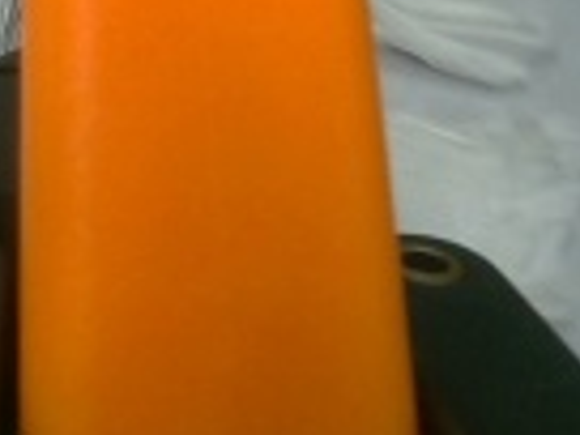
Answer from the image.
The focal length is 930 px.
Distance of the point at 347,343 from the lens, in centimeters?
7.3 cm.
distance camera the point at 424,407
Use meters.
0.075 m.
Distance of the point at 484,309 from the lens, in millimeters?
86 mm.
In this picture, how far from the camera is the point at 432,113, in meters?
0.222 m.
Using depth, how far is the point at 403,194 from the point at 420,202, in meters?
0.004 m.
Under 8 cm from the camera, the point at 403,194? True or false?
False.
